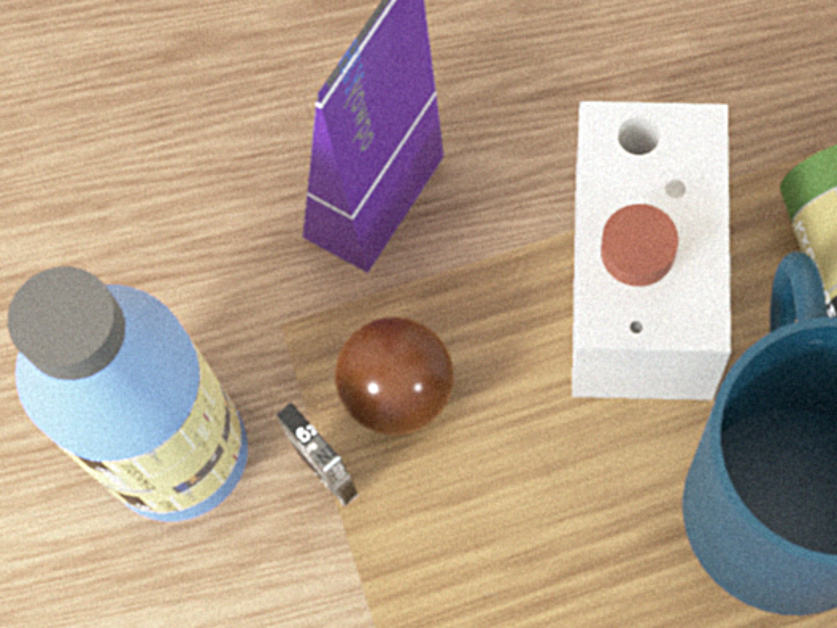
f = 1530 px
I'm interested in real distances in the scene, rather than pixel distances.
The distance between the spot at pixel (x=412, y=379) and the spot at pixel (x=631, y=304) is 8 cm.
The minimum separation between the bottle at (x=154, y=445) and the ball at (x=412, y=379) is 4 cm.
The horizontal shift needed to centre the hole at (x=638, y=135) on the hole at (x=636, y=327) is 7 cm.
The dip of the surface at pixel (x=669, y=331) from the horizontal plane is 0 deg.
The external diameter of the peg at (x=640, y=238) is 3 cm.
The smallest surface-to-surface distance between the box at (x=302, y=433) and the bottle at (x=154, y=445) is 2 cm.
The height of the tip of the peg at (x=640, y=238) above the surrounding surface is 1 cm.
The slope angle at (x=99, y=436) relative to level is 65 deg.
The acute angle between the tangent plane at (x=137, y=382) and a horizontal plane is 65 deg.
